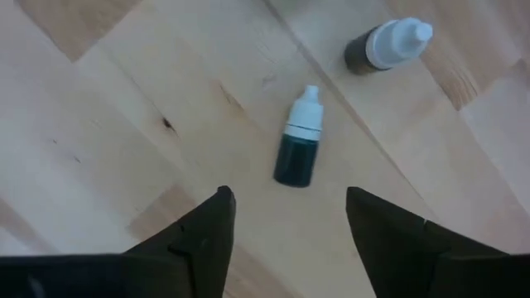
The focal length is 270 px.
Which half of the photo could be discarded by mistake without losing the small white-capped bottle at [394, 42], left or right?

Left.

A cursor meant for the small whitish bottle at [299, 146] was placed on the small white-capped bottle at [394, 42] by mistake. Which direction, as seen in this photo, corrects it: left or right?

Left.

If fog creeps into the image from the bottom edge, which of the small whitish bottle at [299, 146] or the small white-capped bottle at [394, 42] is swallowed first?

The small whitish bottle.

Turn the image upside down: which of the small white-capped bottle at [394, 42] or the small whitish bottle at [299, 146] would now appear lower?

The small white-capped bottle.

